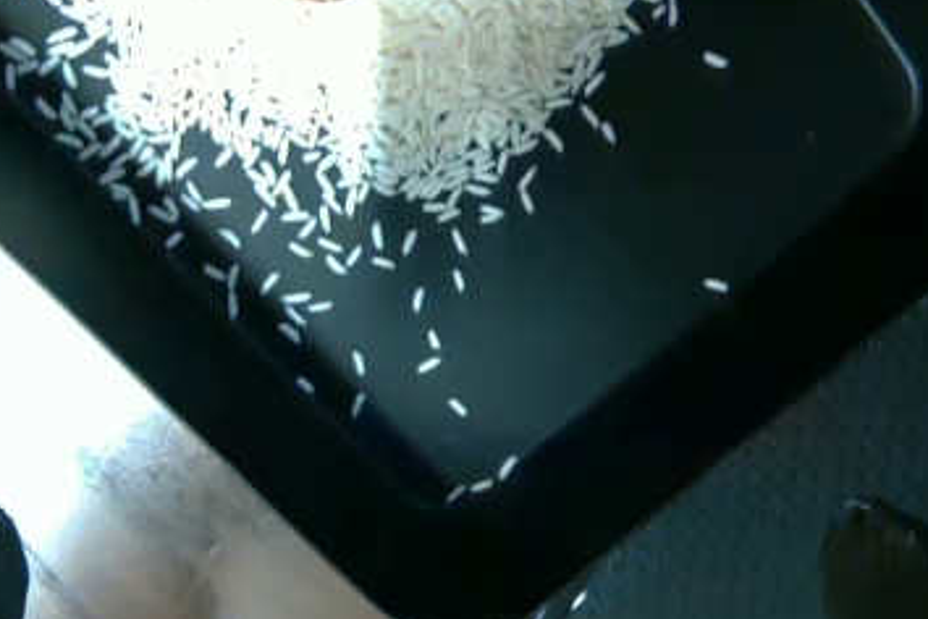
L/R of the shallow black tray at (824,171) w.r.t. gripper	Right.
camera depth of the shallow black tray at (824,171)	212 mm.
